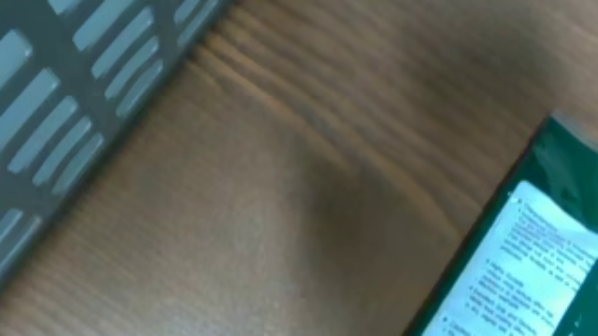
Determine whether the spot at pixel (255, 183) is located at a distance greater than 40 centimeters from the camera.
no
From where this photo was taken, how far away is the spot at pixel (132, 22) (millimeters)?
approximately 186 millimeters
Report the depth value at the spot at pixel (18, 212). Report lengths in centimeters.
approximately 20.2 centimeters
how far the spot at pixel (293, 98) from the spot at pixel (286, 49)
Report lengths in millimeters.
approximately 26 millimeters
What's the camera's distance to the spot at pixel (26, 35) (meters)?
approximately 0.141 meters
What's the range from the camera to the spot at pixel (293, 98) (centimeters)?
approximately 29.2 centimeters
